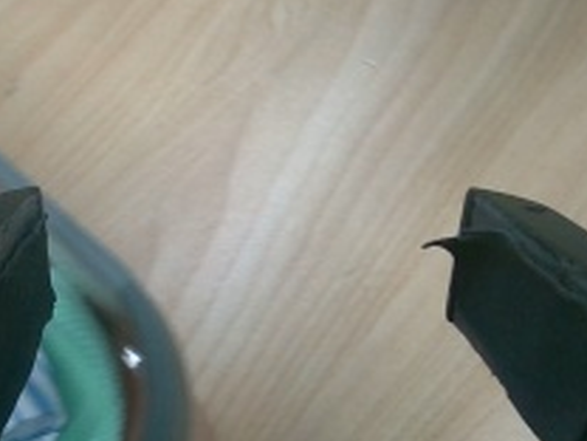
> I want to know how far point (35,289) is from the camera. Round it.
Roughly 9 centimetres from the viewpoint.
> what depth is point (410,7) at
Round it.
Roughly 25 centimetres.
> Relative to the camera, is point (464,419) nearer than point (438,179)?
Yes
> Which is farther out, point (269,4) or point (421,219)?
Probably point (269,4).
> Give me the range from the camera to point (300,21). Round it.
Around 26 centimetres.
